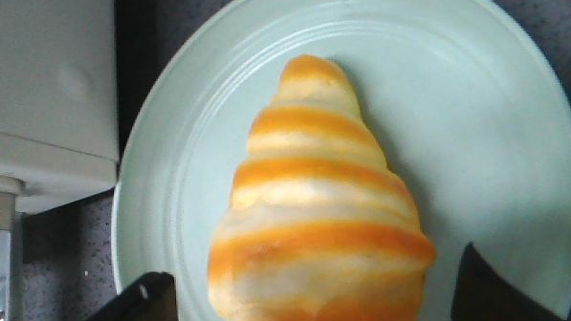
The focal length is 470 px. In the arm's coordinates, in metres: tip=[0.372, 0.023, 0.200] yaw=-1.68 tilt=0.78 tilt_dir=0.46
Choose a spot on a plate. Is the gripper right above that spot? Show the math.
Plate: at (466, 109)
Going straight down, the gripper lands at: (360, 303)
Error right in the image ≈ 0.030 m
Error up in the image ≈ 0.073 m
Image right, in the arm's axes = (cos(yaw), sin(yaw)) = (cos(-1.68), sin(-1.68)) = (-0.109, -0.994)
Image up, in the arm's axes = (-sin(yaw), cos(yaw)) = (0.994, -0.109)
Move = error right × image right + error up × image up = 0.030 × (-0.109, -0.994) + 0.073 × (0.994, -0.109) = (0.069, -0.038) m
New position = tip + move = (0.372, 0.023) + (0.069, -0.038) = (0.441, -0.015) m
Distance to move = √(0.069² + (-0.038)²) = 0.079 m
Lined up (within 0.02 m)? 0.079 ≥ 0.02, so no
